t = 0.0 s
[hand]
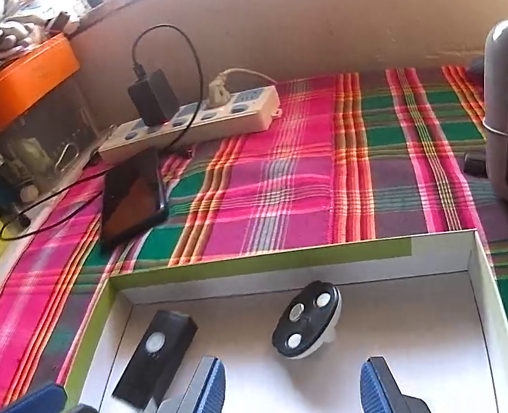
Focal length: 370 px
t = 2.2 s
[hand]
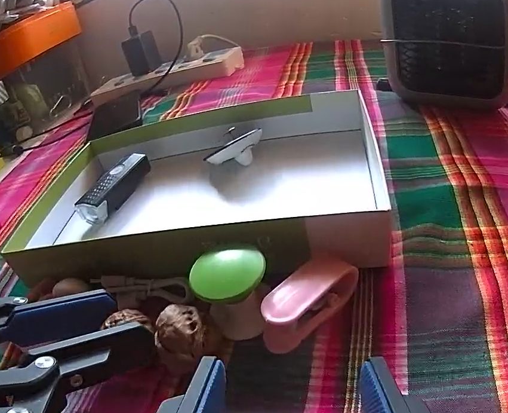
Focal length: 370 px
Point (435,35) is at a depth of 26 centimeters.
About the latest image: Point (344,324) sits 15 centimeters from the camera.
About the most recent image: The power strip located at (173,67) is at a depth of 51 centimeters.
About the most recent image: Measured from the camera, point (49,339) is 14 centimeters away.
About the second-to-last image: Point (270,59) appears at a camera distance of 53 centimeters.
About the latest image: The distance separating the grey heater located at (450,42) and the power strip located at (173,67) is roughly 38 centimeters.
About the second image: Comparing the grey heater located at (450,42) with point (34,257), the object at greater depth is the grey heater located at (450,42).
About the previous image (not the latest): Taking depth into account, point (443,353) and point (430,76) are 38 centimeters apart.
